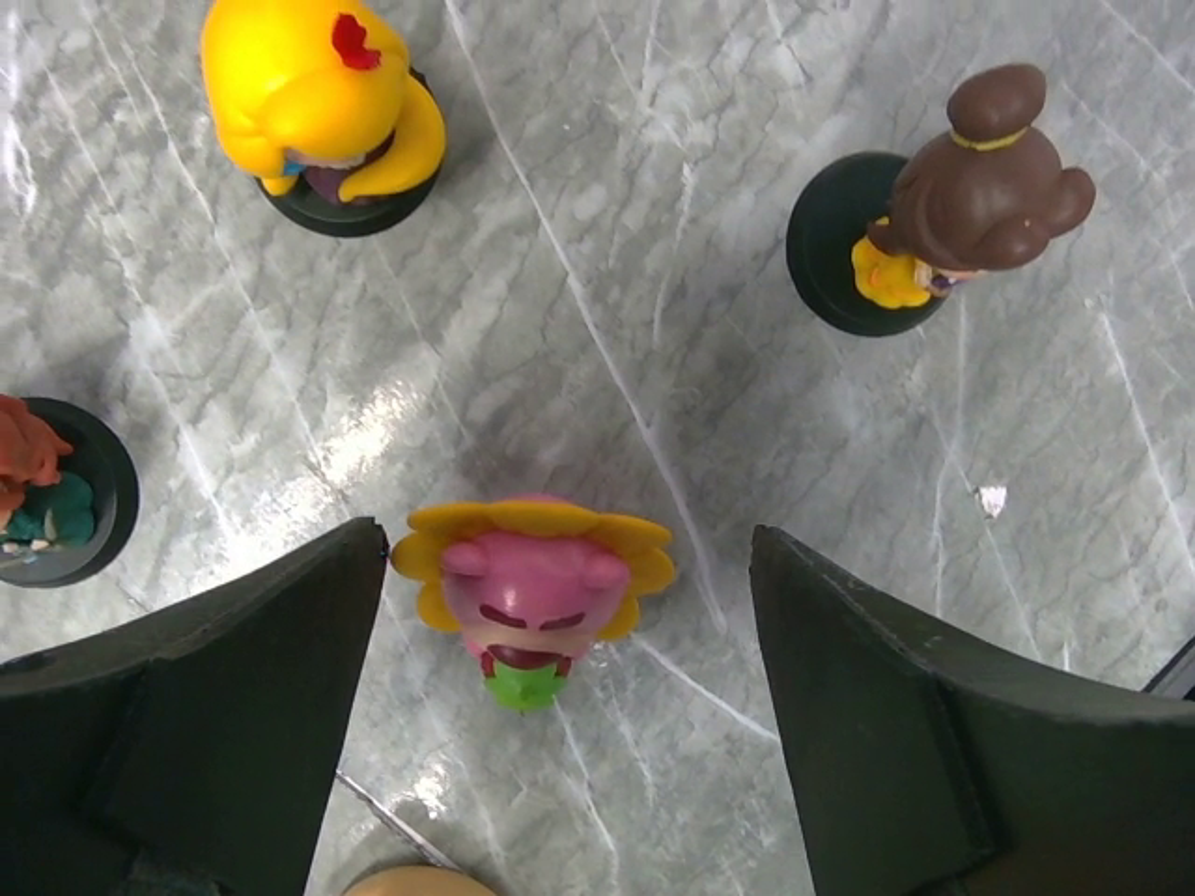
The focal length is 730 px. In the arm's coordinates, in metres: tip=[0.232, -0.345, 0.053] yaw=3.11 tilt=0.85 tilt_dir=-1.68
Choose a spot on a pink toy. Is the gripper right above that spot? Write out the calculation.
Pink toy: pixel (533, 594)
Spot straight below the gripper: (566, 539)
Error right in the image ≈ -0.007 m
Error up in the image ≈ -0.008 m
Image right, in the arm's axes = (cos(yaw), sin(yaw)) = (cos(3.11), sin(3.11)) = (-1.000, 0.032)
Image up, in the arm's axes = (-sin(yaw), cos(yaw)) = (-0.032, -1.000)
Move = error right × image right + error up × image up = -0.007 × (-1.000, 0.032) + (-0.008) × (-0.032, -1.000) = (0.007, 0.008) m
Target = tip + move = (0.232, -0.345) + (0.007, 0.008) = (0.239, -0.337) m
Distance to move = √(0.007² + 0.008²) = 0.011 m
Lined up (within 0.02 m)? 0.011 < 0.02, so yes
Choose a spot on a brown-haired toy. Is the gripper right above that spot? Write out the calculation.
Brown-haired toy: pixel (971, 187)
Spot straight below the gripper: (566, 539)
Error right in the image ≈ 0.075 m
Error up in the image ≈ 0.069 m
Image right, in the arm's axes = (cos(yaw), sin(yaw)) = (cos(3.11), sin(3.11)) = (-1.000, 0.032)
Image up, in the arm's axes = (-sin(yaw), cos(yaw)) = (-0.032, -1.000)
Move = error right × image right + error up × image up = 0.075 × (-1.000, 0.032) + 0.069 × (-0.032, -1.000) = (-0.077, -0.067) m
Target = tip + move = (0.232, -0.345) + (-0.077, -0.067) = (0.155, -0.412) m
Distance to move = √((-0.077)² + (-0.067)²) = 0.102 m
Lined up (within 0.02 m)? 0.102 ≥ 0.02, so no
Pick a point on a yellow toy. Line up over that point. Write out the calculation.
Yellow toy: pixel (322, 94)
Spot straight below the gripper: (566, 539)
Error right in the image ≈ -0.042 m
Error up in the image ≈ 0.078 m
Image right, in the arm's axes = (cos(yaw), sin(yaw)) = (cos(3.11), sin(3.11)) = (-1.000, 0.032)
Image up, in the arm's axes = (-sin(yaw), cos(yaw)) = (-0.032, -1.000)
Move = error right × image right + error up × image up = -0.042 × (-1.000, 0.032) + 0.078 × (-0.032, -1.000) = (0.040, -0.079) m
Target = tip + move = (0.232, -0.345) + (0.040, -0.079) = (0.272, -0.424) m
Distance to move = √(0.040² + (-0.079)²) = 0.089 m
Already lined up (within 0.02 m)? 0.089 ≥ 0.02, so no
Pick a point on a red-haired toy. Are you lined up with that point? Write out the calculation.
Red-haired toy: pixel (28, 476)
Spot straight below the gripper: (566, 539)
Error right in the image ≈ -0.110 m
Error up in the image ≈ 0.012 m
Image right, in the arm's axes = (cos(yaw), sin(yaw)) = (cos(3.11), sin(3.11)) = (-1.000, 0.032)
Image up, in the arm's axes = (-sin(yaw), cos(yaw)) = (-0.032, -1.000)
Move = error right × image right + error up × image up = -0.110 × (-1.000, 0.032) + 0.012 × (-0.032, -1.000) = (0.110, -0.016) m
Target = tip + move = (0.232, -0.345) + (0.110, -0.016) = (0.342, -0.361) m
Distance to move = √(0.110² + (-0.016)²) = 0.111 m
Lined up (within 0.02 m)? 0.111 ≥ 0.02, so no
